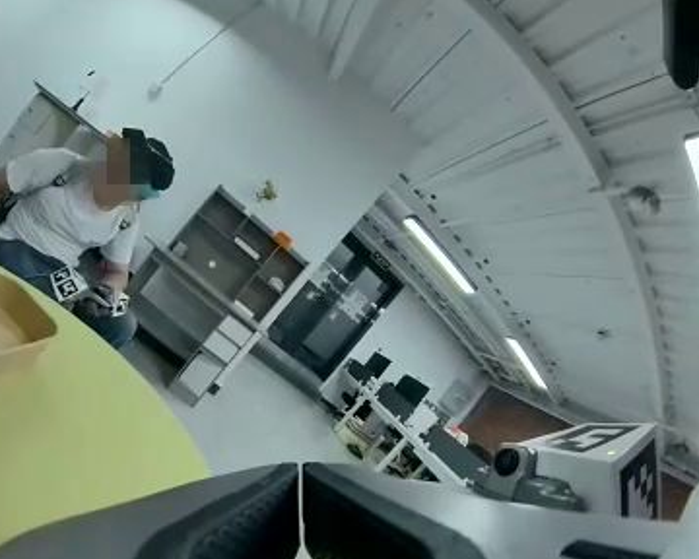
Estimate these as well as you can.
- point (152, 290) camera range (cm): 180
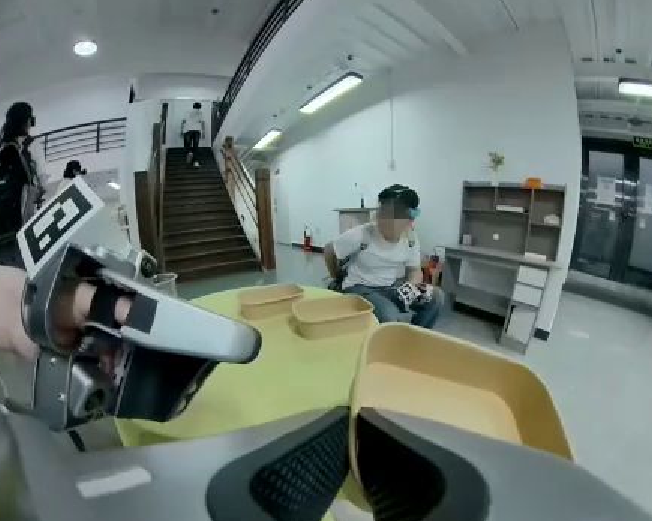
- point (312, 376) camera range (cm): 32
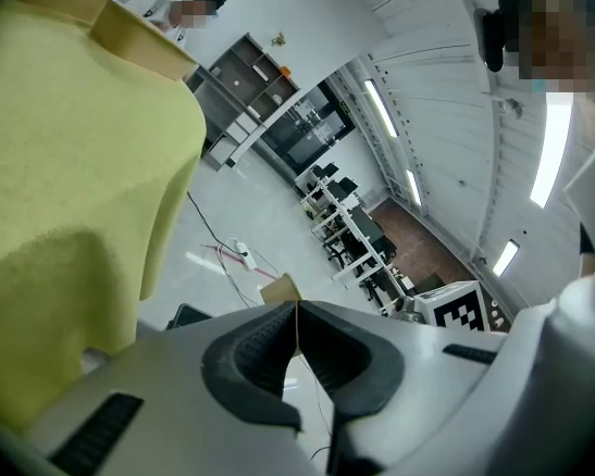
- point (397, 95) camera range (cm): 194
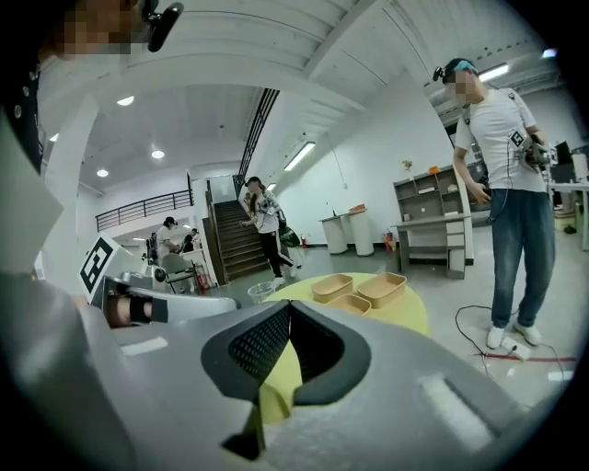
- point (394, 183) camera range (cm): 171
